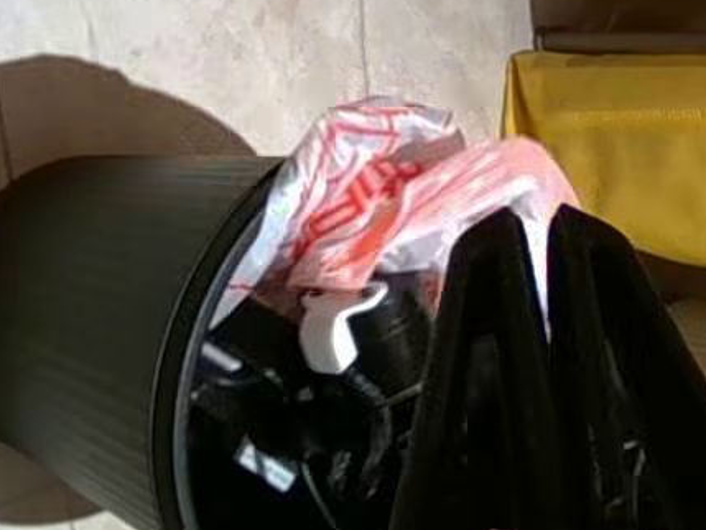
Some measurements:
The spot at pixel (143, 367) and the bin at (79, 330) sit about 66 mm from each other.
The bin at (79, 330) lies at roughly 499 mm from the camera.
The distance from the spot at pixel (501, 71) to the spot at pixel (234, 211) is 551 mm.
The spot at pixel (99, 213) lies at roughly 543 mm from the camera.
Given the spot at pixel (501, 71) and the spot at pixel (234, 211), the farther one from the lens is the spot at pixel (501, 71).
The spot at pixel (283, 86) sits 798 mm from the camera.
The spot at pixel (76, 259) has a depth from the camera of 526 mm.
